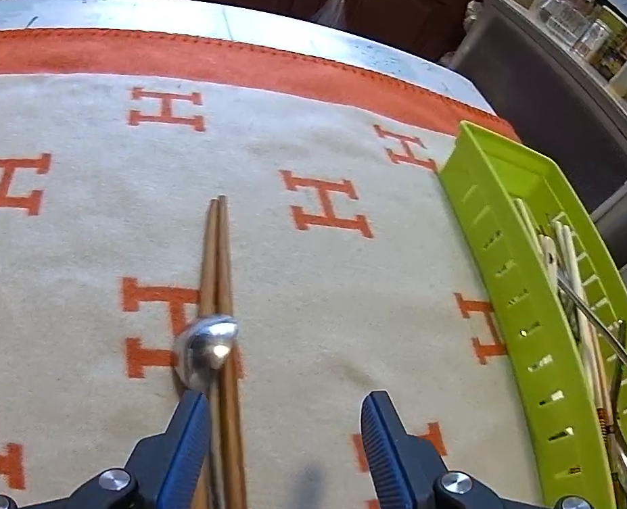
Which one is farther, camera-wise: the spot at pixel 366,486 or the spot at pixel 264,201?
spot at pixel 264,201
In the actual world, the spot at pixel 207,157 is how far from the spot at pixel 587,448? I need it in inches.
9.8
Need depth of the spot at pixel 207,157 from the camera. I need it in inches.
8.7
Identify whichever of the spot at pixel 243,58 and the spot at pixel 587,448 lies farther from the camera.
spot at pixel 243,58
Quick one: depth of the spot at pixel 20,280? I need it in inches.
5.6
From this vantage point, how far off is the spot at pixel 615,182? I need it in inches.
22.0
